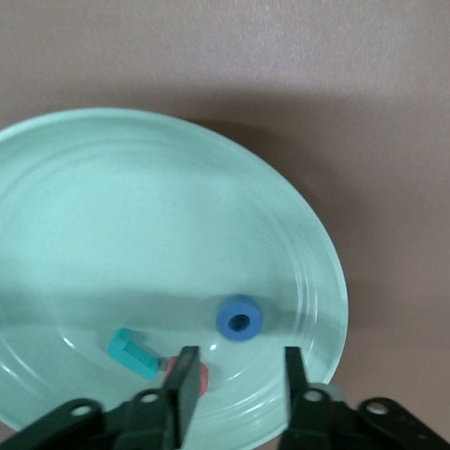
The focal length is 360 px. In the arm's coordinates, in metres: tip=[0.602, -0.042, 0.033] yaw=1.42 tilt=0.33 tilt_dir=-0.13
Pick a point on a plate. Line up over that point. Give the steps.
Plate: pixel (109, 219)
Going straight down, the gripper lands at: (243, 327)
Error right in the picture ≈ -0.063 m
Error up in the picture ≈ 0.057 m
Picture right, in the arm's axes = (cos(yaw), sin(yaw)) = (cos(1.42), sin(1.42)) = (0.150, 0.989)
Picture up, in the arm's axes = (-sin(yaw), cos(yaw)) = (-0.989, 0.150)
Move = error right × picture right + error up × picture up = -0.063 × (0.150, 0.989) + 0.057 × (-0.989, 0.150) = (-0.066, -0.054) m
Target = tip + move = (0.602, -0.042) + (-0.066, -0.054) = (0.536, -0.096) m
Length of the move = √((-0.066)² + (-0.054)²) = 0.085 m
Lined up before moving (within 0.02 m)? 0.085 ≥ 0.02, so no
